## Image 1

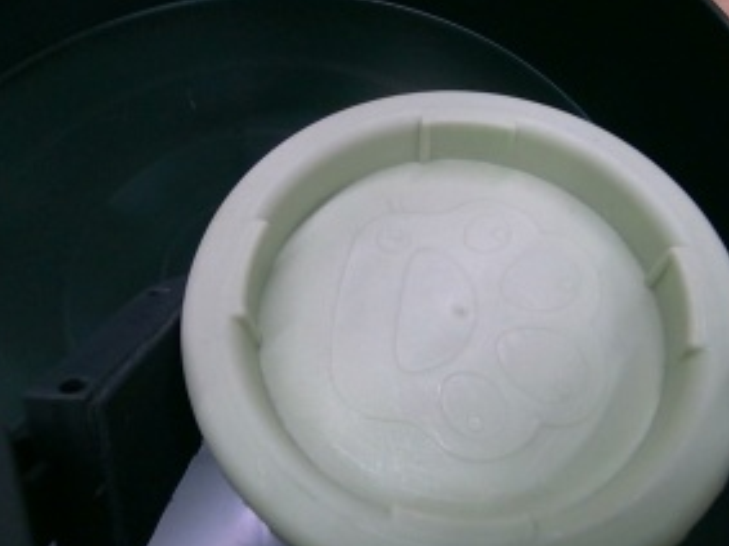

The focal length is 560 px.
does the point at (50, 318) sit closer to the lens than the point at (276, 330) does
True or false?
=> False.
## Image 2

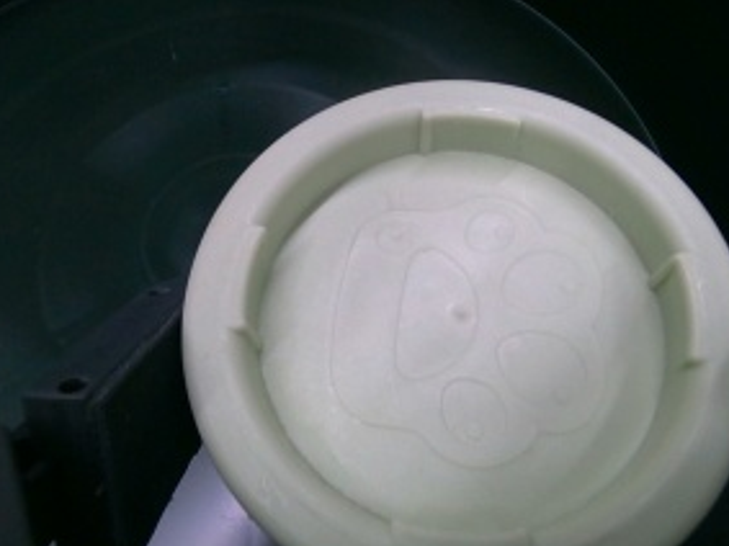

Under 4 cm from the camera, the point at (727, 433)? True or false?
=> False.
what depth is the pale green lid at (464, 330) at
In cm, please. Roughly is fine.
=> 8
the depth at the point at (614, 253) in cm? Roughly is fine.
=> 8
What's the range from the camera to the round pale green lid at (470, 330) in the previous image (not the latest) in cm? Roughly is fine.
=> 8
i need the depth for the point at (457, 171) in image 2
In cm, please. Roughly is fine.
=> 9
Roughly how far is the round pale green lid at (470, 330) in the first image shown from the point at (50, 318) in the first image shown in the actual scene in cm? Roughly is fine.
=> 15
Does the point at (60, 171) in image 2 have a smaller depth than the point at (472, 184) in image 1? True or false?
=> False.
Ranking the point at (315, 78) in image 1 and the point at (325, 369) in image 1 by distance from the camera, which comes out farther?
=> point at (315, 78) in image 1
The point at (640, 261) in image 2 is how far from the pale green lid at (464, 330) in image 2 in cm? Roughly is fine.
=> 3
